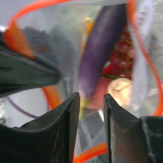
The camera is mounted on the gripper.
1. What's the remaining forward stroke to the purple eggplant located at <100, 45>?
9.1 centimeters
